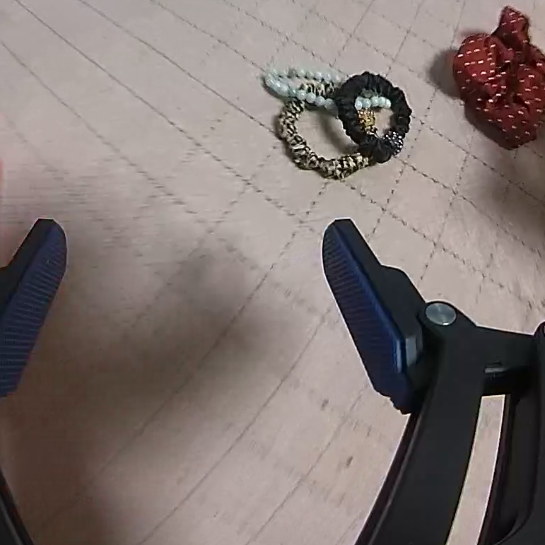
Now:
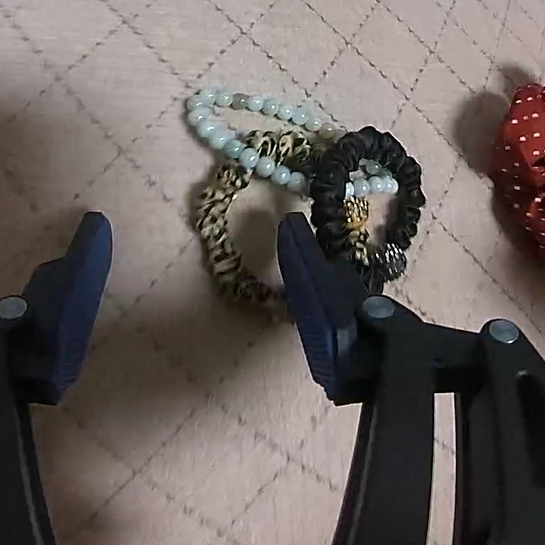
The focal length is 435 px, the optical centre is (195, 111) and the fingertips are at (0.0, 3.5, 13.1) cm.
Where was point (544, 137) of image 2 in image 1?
[487, 62]
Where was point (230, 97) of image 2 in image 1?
[286, 71]
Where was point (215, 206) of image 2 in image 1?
[288, 119]
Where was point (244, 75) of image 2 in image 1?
[293, 60]
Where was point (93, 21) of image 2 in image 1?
[201, 43]
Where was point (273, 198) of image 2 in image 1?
[318, 118]
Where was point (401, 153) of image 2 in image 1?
[388, 84]
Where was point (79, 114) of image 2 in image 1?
[205, 90]
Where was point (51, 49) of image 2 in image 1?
[181, 61]
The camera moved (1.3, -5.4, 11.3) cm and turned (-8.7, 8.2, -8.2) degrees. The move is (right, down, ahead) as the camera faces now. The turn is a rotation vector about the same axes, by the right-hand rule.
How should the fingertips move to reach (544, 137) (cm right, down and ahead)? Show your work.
In image 1: (487, 62)
Lens distortion: too large to triangulate
Depth by eye ≈ 13.7 cm
Right of the camera ≈ 14.5 cm
Down from the camera ≈ 1.1 cm
From the fingertips = (right, down, depth) - fingertips = (14.5, 1.1, 13.7) - (0.0, 3.5, 13.1) = (14.5, -2.4, 0.6) cm
Is that point where the fingertips would close? no
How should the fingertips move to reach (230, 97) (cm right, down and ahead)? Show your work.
In image 1: (286, 71)
Lens distortion: small
Without the rotation = (286, 71) rotated by (8.7, -8.2, 8.2) degrees = (233, 14)
Disparity in y = 14 - 97 = -83 px
Pixels from centre = 14 - 111 = -97 px
Depth = (focal length * move down - pixels from centre * move ahead) / disparity = (435 * (-5.4) - (-97) * 11.3) / (-83) = (-2349 - (-1096.1)) / (-83) = -1252.9 / (-83) = 15.1 cm
Right of the camera = (x - centre x) * depth / focal length = (230 - 195) * 15.1 / 435 = 1.2 cm
Down from the camera = (y - centre y) * depth / focal length = (97 - 111) * 15.1 / 435 = -0.5 cm
From the fingertips = (right, down, depth) - fingertips = (1.2, -0.5, 15.1) - (0.0, 3.5, 13.1) = (1.2, -4.0, 2.0) cm
Is that point where the fingertips would close? no
